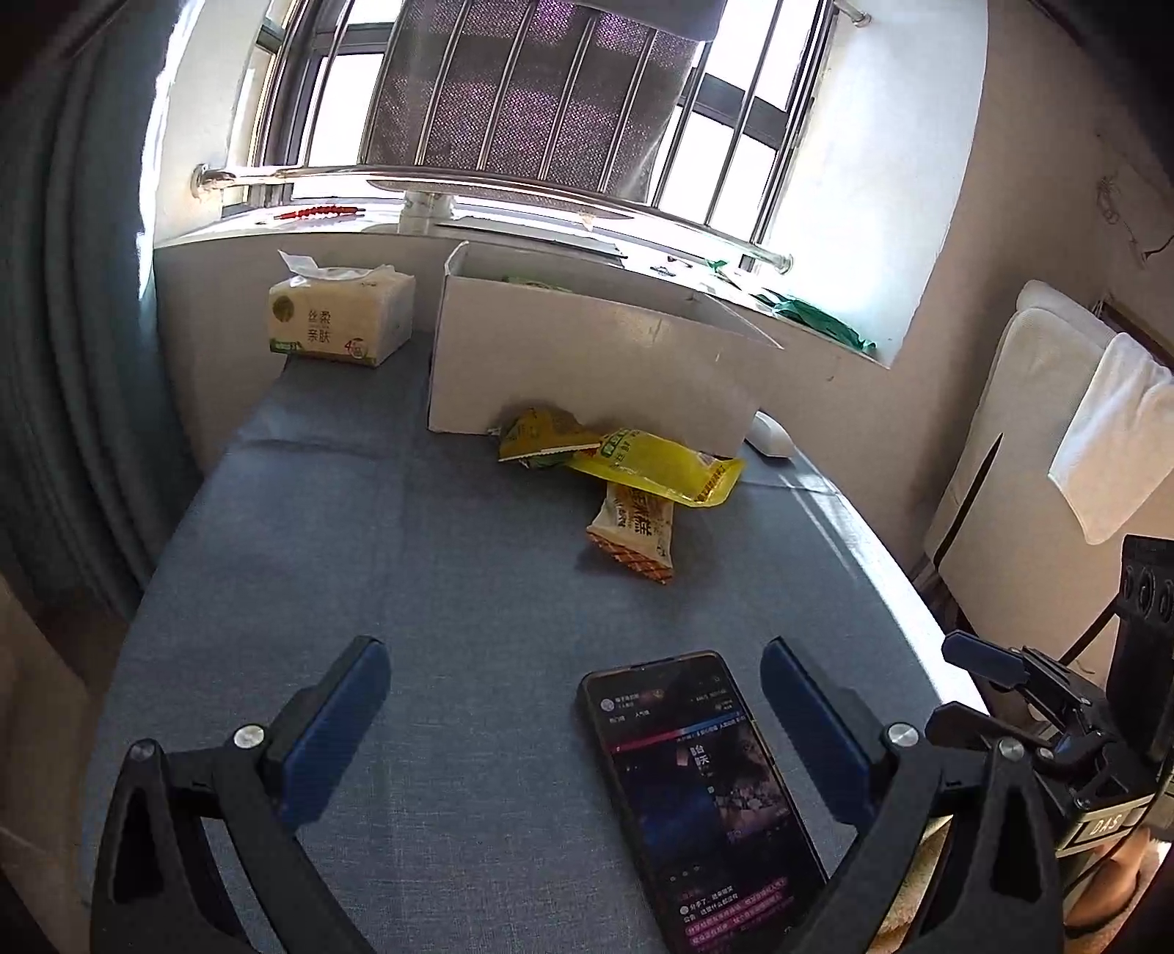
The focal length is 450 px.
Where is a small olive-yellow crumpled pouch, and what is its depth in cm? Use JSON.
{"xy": [545, 438], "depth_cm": 30.0}
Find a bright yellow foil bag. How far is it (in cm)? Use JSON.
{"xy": [656, 466], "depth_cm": 29.4}
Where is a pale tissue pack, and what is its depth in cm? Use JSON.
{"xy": [338, 316], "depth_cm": 35.2}
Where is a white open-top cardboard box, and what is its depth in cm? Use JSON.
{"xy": [587, 366], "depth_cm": 32.0}
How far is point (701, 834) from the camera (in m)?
0.140
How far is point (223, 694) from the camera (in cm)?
13.6
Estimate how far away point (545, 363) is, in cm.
31.1
